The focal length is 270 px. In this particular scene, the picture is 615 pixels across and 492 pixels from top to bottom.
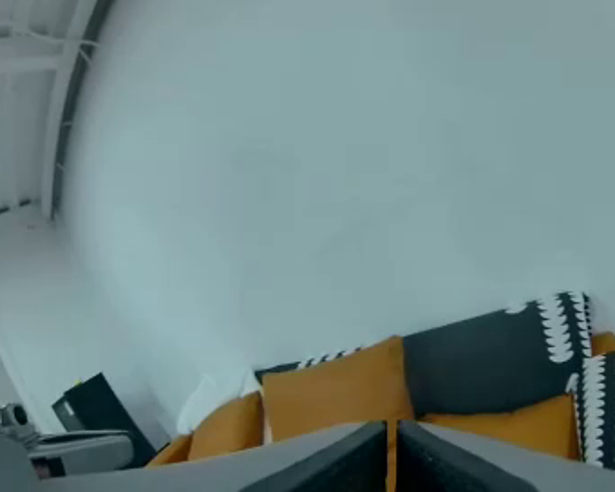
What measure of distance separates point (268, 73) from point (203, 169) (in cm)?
37.6

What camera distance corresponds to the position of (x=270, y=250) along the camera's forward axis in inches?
32.39

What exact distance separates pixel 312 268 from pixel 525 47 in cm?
68.4

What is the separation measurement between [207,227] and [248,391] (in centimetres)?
60.1

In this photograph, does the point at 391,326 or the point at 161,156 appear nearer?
the point at 391,326

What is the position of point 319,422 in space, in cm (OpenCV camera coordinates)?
(0.8, 41.4, 57.9)

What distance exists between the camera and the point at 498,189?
0.431 m

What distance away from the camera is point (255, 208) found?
815 mm

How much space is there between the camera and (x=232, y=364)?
1142 millimetres

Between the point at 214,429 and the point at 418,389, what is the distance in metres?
0.803

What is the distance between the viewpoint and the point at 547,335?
1.175 feet

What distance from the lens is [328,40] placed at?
0.566 metres

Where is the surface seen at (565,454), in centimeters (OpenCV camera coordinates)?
(38.6, 32.8, 22.4)

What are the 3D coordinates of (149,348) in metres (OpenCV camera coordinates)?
(-1.135, 0.658, 1.824)

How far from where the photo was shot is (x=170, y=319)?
4.573 feet

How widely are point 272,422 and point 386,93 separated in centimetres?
90.8

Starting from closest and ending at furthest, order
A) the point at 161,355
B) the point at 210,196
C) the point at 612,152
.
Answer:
the point at 612,152 → the point at 210,196 → the point at 161,355

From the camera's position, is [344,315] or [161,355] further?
[161,355]

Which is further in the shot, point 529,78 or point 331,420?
point 331,420

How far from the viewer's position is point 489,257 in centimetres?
46.6

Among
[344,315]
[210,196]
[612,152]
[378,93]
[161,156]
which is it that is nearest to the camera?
[612,152]

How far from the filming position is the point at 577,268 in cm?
35.7

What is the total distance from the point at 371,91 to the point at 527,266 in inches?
18.95
